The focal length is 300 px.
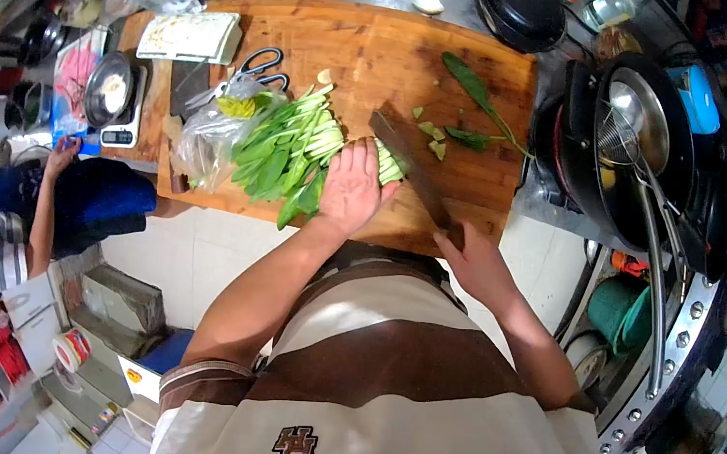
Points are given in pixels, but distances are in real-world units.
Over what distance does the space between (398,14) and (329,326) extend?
1.638ft

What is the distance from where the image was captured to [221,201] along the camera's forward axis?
49.8 centimetres

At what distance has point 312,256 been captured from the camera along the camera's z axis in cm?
37.7

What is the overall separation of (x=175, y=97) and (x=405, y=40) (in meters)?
0.432

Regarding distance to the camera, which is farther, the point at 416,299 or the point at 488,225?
the point at 488,225

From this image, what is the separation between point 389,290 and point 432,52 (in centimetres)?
38.4

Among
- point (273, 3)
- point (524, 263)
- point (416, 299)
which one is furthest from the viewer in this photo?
point (524, 263)

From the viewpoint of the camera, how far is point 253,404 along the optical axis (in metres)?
0.218

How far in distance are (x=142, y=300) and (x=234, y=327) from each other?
1.565 m

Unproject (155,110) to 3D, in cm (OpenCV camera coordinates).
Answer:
(-41.2, -23.4, 45.1)

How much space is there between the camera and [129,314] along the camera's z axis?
4.263 feet

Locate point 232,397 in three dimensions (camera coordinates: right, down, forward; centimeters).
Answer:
(-12.1, 16.0, 22.4)

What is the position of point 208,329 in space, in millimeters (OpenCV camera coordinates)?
(-168, 112, 279)

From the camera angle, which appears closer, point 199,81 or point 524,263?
point 199,81

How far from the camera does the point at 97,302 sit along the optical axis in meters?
1.282

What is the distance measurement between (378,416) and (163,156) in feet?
1.840

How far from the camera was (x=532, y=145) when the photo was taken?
463mm

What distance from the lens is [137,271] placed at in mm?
1447

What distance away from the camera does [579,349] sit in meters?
1.086

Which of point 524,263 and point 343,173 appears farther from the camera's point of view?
point 524,263

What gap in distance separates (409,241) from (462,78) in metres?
0.293

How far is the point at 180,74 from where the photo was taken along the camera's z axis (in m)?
0.428

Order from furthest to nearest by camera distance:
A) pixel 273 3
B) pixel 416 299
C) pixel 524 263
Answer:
1. pixel 524 263
2. pixel 273 3
3. pixel 416 299
